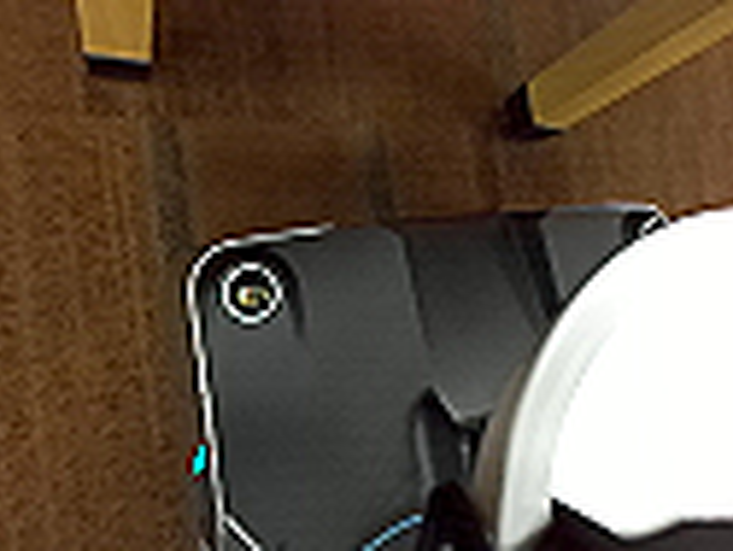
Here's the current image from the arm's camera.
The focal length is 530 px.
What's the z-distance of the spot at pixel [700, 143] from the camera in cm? ~119.2 cm
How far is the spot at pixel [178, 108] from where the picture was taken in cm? ~78.5 cm
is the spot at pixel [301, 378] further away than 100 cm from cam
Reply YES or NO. NO
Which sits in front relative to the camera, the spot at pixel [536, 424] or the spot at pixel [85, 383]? the spot at pixel [536, 424]
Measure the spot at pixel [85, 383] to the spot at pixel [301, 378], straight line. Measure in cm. ~36.1 cm
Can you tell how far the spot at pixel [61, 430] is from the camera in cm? ~69.3 cm
